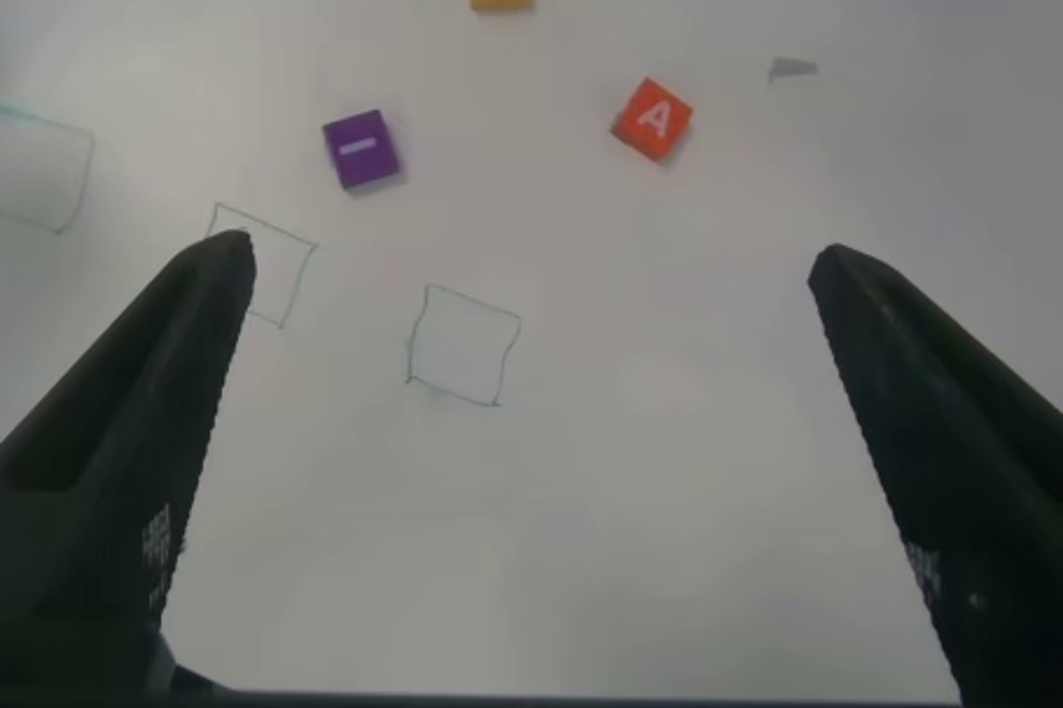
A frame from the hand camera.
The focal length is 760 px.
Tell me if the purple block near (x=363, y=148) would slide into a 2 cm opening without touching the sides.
No
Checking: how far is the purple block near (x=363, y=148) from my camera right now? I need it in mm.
The purple block near (x=363, y=148) sits about 366 mm away.
